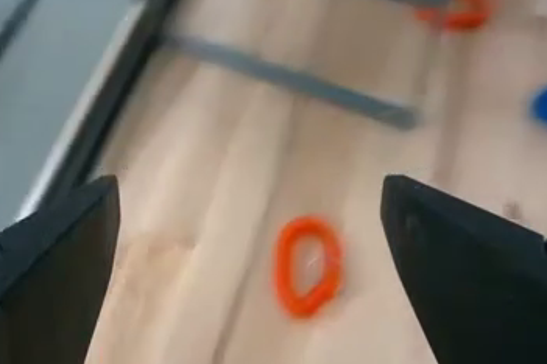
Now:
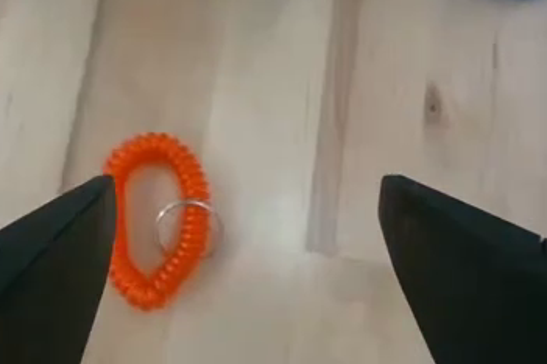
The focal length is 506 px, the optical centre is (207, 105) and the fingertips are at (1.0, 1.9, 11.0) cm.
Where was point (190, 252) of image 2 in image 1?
[327, 288]
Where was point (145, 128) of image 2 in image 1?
[306, 212]
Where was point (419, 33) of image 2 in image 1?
[503, 165]
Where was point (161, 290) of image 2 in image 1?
[307, 309]
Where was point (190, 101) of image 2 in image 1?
[336, 199]
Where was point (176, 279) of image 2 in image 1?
[318, 303]
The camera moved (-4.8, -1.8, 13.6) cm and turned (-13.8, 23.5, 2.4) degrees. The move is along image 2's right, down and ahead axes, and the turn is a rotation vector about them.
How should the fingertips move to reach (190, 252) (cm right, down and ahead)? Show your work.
Same point in image 1: (327, 288)
Lens distortion: small
Without the rotation = (327, 288) rotated by (13.8, -23.5, -2.4) degrees = (119, 156)
Parallax in y = 156 - 252 = -96 px
Pixels from centre = 156 - 105 = 51 px
Depth = (focal length · move down - pixels from centre · move ahead) / parallax = (506 · (-1.8) - 51 · 13.6) / (-96) = (-910.8 - 693.6) / (-96) = -1604.4 / (-96) = 16.7 cm
Right of the camera = (x - centre x) · depth / focal length = (190 - 207) · 16.7 / 506 = -0.6 cm
Down from the camera = (y - centre y) · depth / focal length = (252 - 105) · 16.7 / 506 = 4.9 cm
Offset = (right, down, depth) - fingertips = (-0.6, 4.9, 16.7) - (1.0, 1.9, 11.0) = (-1.6, 3.0, 5.7) cm
Between the fingers? no
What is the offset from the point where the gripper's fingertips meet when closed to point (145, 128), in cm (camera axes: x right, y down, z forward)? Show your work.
Same point in image 1: (306, 212)
Lens distortion: small
Without the rotation = (306, 212) rotated by (13.8, -23.5, -2.4) degrees = (96, 87)
Parallax in x = 96 - 145 = -49 px
Pixels from centre = 96 - 207 = -111 px
Depth = (focal length · move right - pixels from centre · move ahead) / parallax = (506 · (-4.8) - (-111) · 13.6) / (-49) = (-2428.8 - (-1509.6)) / (-49) = -919.2 / (-49) = 18.8 cm
Right of the camera = (x - centre x) · depth / focal length = (145 - 207) · 18.8 / 506 = -2.3 cm
Down from the camera = (y - centre y) · depth / focal length = (128 - 105) · 18.8 / 506 = 0.9 cm
Offset = (right, down, depth) - fingertips = (-2.3, 0.9, 18.8) - (1.0, 1.9, 11.0) = (-3.3, -1.0, 7.8) cm
Between the fingers? no
